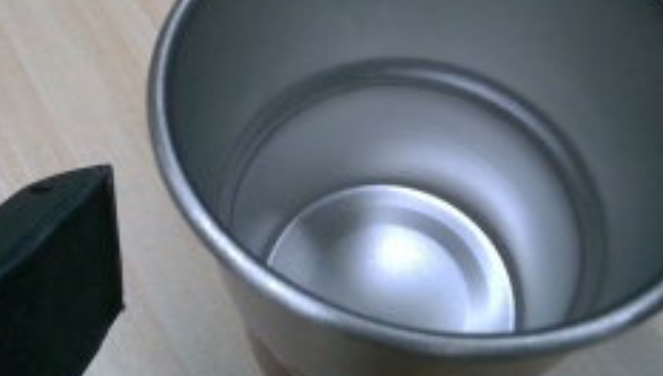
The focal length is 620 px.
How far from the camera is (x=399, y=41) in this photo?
4.99 inches

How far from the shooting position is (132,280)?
156 millimetres

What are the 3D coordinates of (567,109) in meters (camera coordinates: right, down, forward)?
(0.039, -0.013, 0.101)

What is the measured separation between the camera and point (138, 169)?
172mm

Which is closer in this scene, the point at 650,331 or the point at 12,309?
the point at 12,309

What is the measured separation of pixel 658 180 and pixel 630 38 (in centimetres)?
2.1

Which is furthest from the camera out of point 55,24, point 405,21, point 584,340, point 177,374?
point 55,24

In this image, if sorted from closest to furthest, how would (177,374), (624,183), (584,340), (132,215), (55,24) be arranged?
1. (584,340)
2. (624,183)
3. (177,374)
4. (132,215)
5. (55,24)

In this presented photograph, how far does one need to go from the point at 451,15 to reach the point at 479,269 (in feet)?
0.19

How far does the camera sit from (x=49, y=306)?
72mm

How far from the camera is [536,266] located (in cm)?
11.7

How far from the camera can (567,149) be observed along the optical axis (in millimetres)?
104

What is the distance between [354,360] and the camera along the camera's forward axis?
0.07m

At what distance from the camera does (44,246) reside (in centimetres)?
7.0

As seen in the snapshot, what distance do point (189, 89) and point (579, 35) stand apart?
0.196ft

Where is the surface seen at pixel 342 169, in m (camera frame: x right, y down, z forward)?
(0.003, -0.005, 0.145)

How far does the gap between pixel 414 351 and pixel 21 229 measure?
0.151ft

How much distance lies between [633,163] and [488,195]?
0.134ft

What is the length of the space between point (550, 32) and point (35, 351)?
3.39 inches

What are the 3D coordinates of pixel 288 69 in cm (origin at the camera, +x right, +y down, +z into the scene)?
(-0.8, -2.2, 11.5)

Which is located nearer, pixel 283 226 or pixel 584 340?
pixel 584 340

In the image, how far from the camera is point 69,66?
0.625ft

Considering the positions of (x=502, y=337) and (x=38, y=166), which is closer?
(x=502, y=337)
